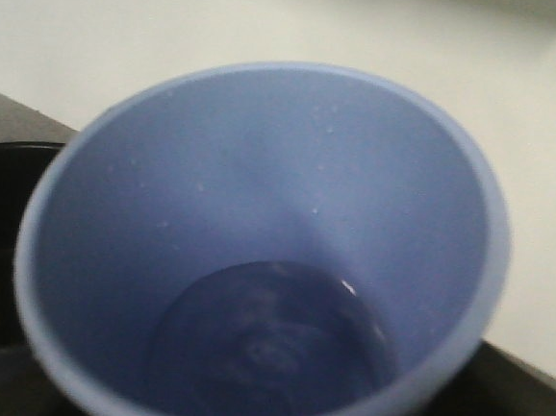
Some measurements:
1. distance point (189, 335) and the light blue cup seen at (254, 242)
distance from point (189, 335) to the light blue cup seen at (254, 242) is roughly 0.047 m
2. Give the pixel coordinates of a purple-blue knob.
There isn't a purple-blue knob in this view.
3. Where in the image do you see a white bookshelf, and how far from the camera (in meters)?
No white bookshelf in view, so I can't say.
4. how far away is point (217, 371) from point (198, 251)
Point (198, 251) and point (217, 371) are 0.031 m apart.
